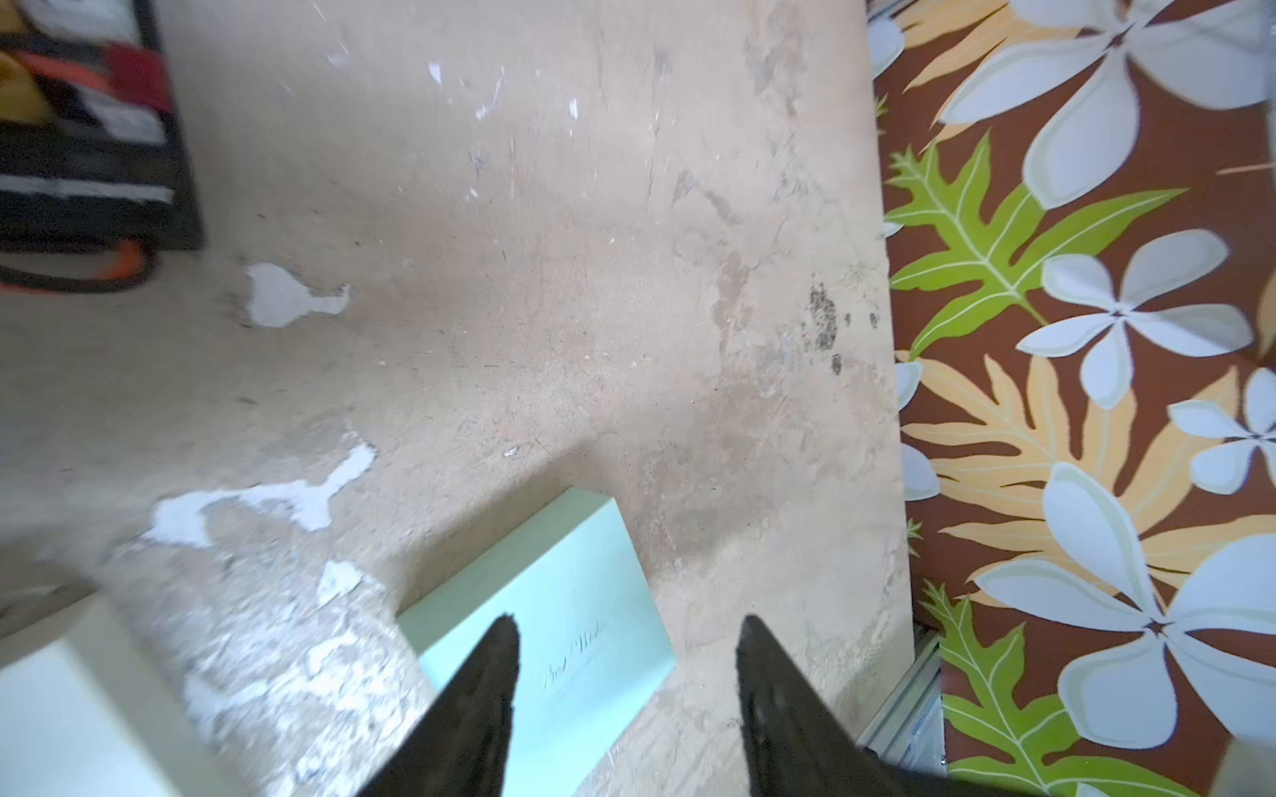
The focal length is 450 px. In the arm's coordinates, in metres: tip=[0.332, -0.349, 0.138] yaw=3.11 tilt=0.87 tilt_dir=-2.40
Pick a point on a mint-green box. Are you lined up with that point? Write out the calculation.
Mint-green box: pixel (572, 593)
Where the gripper would land if lowered vertically: (443, 542)
Gap right in the picture ≈ 0.042 m
Gap up in the picture ≈ -0.020 m
Picture right, in the arm's axes = (cos(yaw), sin(yaw)) = (cos(3.11), sin(3.11)) = (-1.000, 0.032)
Picture up, in the arm's axes = (-sin(yaw), cos(yaw)) = (-0.032, -1.000)
Move = gap right × picture right + gap up × picture up = 0.042 × (-1.000, 0.032) + (-0.020) × (-0.032, -1.000) = (-0.041, 0.021) m
Goal = tip + move = (0.332, -0.349) + (-0.041, 0.021) = (0.291, -0.328) m
Distance to move = √((-0.041)² + 0.021²) = 0.046 m
Lined up (within 0.02 m)? 0.046 ≥ 0.02, so no
